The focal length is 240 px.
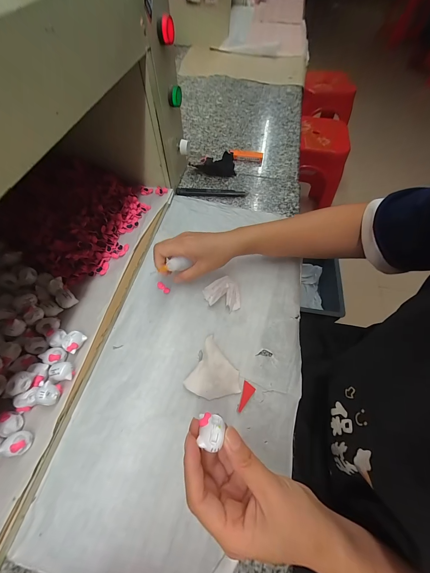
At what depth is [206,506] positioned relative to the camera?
16.0 cm

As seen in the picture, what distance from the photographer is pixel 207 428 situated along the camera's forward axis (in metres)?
0.18

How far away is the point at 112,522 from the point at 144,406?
0.330 feet

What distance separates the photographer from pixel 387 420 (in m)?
0.22

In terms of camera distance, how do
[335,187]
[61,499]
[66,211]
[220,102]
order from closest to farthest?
1. [61,499]
2. [66,211]
3. [220,102]
4. [335,187]

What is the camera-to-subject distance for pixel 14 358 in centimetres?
27.5

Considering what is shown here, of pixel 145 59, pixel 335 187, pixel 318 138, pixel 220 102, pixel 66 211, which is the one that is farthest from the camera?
pixel 335 187

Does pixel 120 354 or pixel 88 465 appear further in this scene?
pixel 120 354

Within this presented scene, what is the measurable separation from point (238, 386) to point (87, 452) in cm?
18.1

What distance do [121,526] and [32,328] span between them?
0.24 metres

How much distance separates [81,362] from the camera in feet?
0.95

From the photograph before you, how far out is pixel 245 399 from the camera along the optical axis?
28.1cm

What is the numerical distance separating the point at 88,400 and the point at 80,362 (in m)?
0.05

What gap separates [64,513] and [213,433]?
18.8cm

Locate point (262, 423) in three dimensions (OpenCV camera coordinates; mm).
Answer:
(55, 159, 273)

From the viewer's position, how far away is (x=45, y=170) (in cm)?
41.2

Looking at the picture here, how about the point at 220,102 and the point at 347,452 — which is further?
the point at 220,102

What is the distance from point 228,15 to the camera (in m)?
0.94

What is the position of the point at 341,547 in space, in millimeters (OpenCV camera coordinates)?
(89, 185, 167)

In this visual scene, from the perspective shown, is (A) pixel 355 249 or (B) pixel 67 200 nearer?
(A) pixel 355 249

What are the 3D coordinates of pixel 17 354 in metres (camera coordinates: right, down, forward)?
(-0.232, 0.080, 0.277)

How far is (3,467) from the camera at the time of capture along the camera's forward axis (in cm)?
24.3

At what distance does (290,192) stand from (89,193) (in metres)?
0.38
